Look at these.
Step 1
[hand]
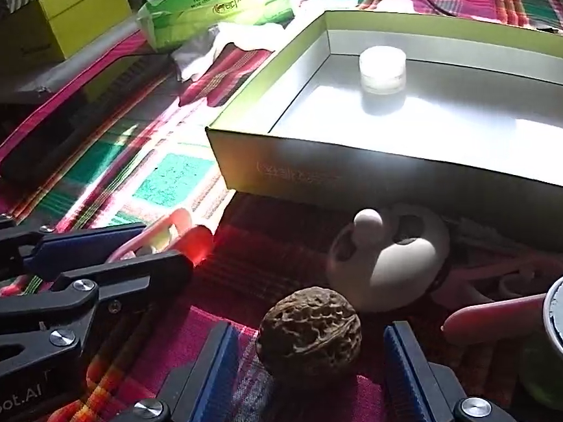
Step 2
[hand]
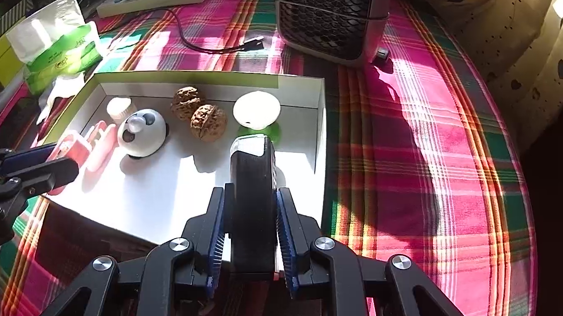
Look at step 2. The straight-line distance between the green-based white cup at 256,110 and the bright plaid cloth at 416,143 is 14.4 cm.
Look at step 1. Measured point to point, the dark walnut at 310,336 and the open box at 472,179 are 7.4 cm apart.
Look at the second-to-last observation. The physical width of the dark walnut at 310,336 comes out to 3.2 cm.
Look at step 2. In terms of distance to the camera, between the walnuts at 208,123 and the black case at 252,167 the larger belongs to the walnuts.
